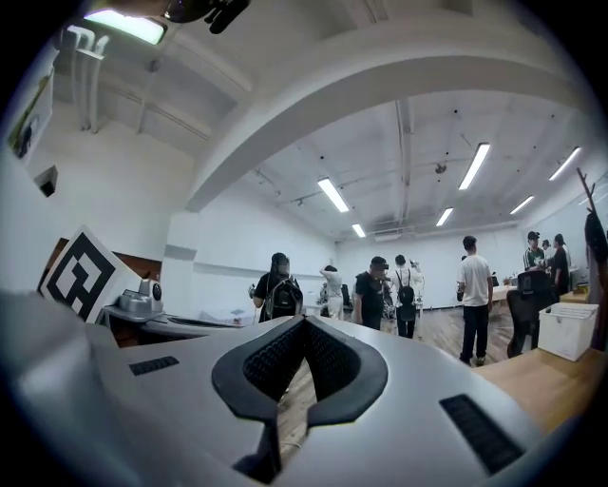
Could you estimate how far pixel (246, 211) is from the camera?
About 2.5 metres
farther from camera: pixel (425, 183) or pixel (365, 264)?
Pixel (365, 264)
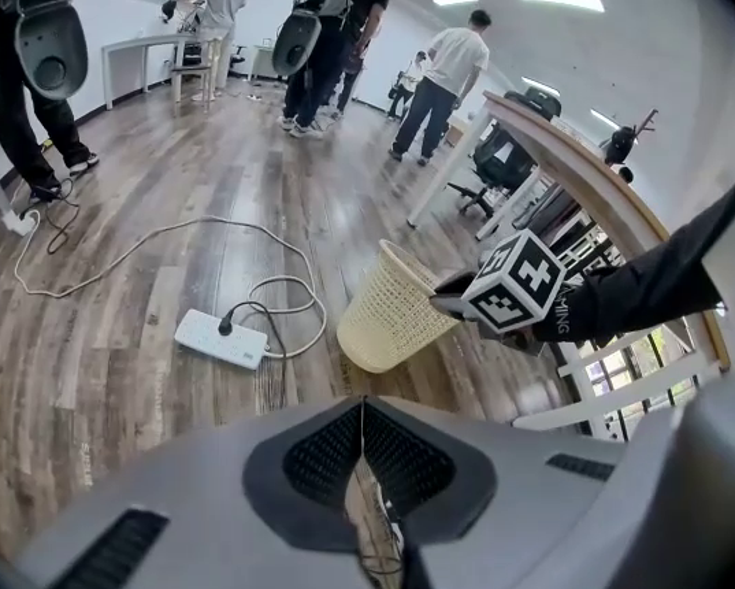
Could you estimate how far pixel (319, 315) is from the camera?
About 0.6 metres
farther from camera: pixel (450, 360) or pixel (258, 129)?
Pixel (258, 129)
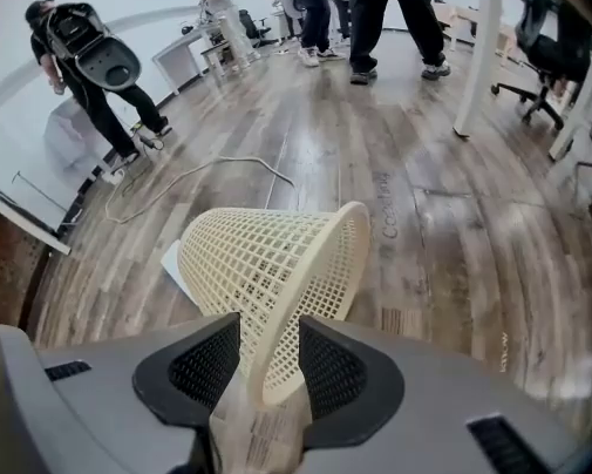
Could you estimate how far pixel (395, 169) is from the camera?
About 0.5 metres
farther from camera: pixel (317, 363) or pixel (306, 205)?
Pixel (306, 205)
